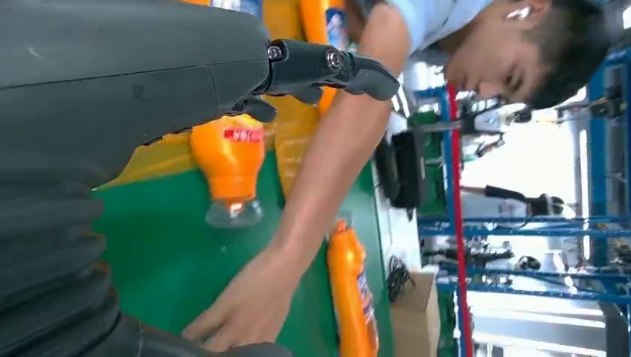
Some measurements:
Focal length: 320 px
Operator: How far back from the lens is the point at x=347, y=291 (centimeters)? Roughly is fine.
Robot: ~51 centimeters
